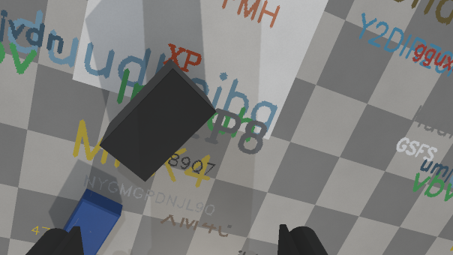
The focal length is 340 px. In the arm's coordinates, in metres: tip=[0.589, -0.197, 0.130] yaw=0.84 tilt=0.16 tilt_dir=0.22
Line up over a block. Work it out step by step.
Block: at (157, 121)
Spot straight below the gripper: (171, 152)
Gap right in the picture ~ -0.007 m
Gap up in the picture ~ 0.032 m
Picture right, in the arm's axes = (cos(yaw), sin(yaw)) = (cos(0.84), sin(0.84)) = (0.667, 0.745)
Picture up, in the arm's axes = (-sin(yaw), cos(yaw)) = (-0.745, 0.667)
Move = gap right * picture right + gap up * picture up = -0.007 * (0.667, 0.745) + 0.032 * (-0.745, 0.667) = (-0.029, 0.016) m
New position = tip + move = (0.589, -0.197) + (-0.029, 0.016) = (0.560, -0.181) m
Distance to move = sqrt((-0.029)**2 + 0.016**2) = 0.033 m
Lined up to begin with (within 0.02 m)? 0.033 >= 0.02, so no
